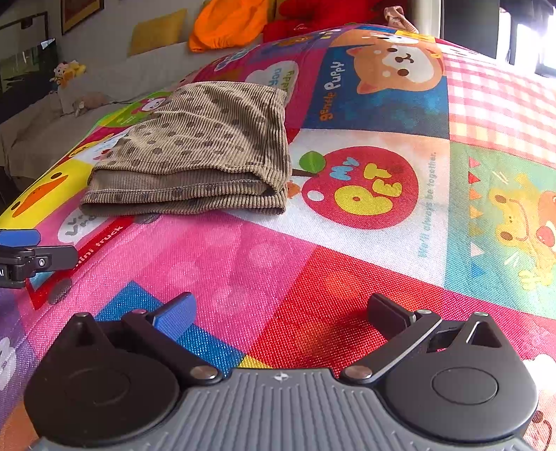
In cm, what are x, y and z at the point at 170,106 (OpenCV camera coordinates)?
(-13.3, -14.8, 28.5)

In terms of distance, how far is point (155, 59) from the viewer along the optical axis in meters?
1.114

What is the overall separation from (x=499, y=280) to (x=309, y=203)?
0.186m

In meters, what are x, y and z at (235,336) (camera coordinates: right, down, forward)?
(-0.024, 0.062, 0.138)

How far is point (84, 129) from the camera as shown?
927mm

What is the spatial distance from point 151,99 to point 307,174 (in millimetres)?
595

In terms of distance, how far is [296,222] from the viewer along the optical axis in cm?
21.6

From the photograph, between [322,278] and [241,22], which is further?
[241,22]

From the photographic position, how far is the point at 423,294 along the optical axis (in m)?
0.157

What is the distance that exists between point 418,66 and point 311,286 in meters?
0.354

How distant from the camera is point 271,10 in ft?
2.980

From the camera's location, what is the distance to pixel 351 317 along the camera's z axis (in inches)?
5.80

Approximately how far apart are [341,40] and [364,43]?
48mm

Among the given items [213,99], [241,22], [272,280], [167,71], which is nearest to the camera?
[272,280]

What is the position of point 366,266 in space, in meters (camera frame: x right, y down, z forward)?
(0.062, 0.028, 0.179)

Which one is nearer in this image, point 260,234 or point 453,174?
point 260,234

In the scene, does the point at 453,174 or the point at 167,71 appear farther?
the point at 167,71

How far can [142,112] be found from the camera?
0.575 meters

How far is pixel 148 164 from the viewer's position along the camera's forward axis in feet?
0.733

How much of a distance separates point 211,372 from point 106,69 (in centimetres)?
194.9

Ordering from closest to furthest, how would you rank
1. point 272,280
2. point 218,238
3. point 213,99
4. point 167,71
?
point 272,280
point 218,238
point 213,99
point 167,71

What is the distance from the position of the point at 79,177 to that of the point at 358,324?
1.310 ft

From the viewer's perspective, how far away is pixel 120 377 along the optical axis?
4.9 centimetres
